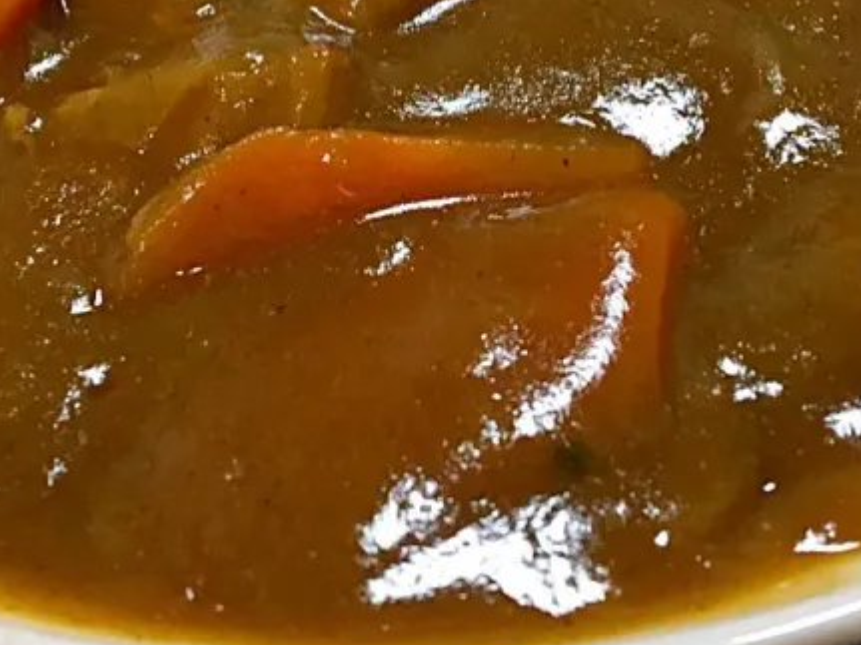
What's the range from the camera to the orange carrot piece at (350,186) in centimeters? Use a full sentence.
The distance between the lens and the orange carrot piece at (350,186) is 26.5 centimetres.

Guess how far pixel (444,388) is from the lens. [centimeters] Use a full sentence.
The distance from the camera to pixel (444,388) is 24.9 centimetres.

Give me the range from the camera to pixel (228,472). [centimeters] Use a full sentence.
The camera sees pixel (228,472) at a depth of 24.8 centimetres.

